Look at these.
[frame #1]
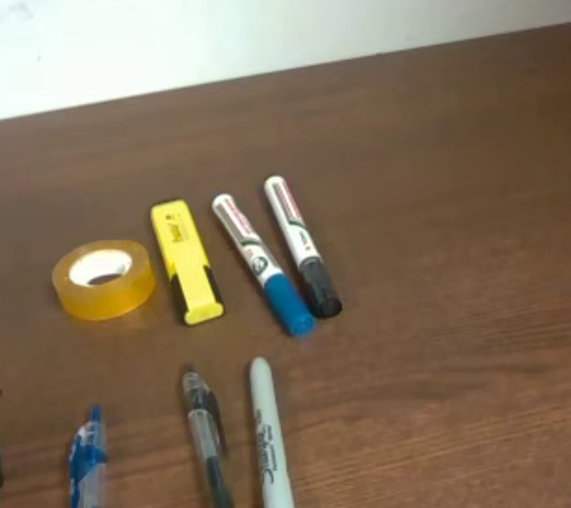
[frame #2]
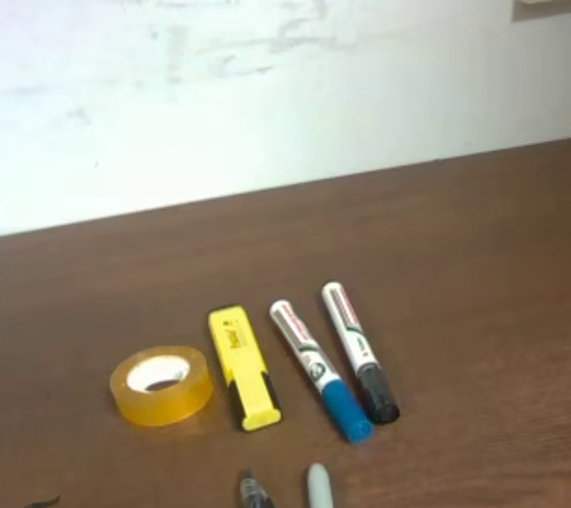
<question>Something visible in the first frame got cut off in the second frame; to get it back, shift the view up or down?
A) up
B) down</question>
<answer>B</answer>
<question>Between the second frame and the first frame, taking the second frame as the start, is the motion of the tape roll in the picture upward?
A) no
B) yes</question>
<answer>B</answer>
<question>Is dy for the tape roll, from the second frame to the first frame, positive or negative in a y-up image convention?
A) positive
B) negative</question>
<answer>A</answer>
